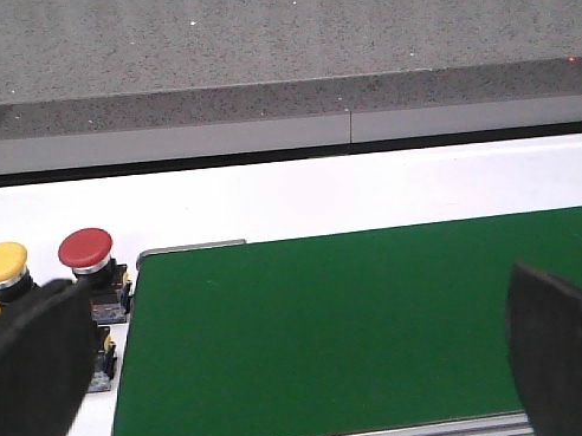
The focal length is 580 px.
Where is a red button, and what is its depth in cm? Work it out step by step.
Position in the image: (85, 247)
Edge pixels: (59, 248), (110, 248)
Size in pixels = 110 - 59 = 51 px
Real size ≈ 3.7 cm
Depth = focal length * real size / size in pixels = 580 * 3.7 / 51 = 42.1 cm
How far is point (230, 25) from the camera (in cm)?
65.9
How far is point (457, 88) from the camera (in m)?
0.57
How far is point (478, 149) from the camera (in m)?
0.61
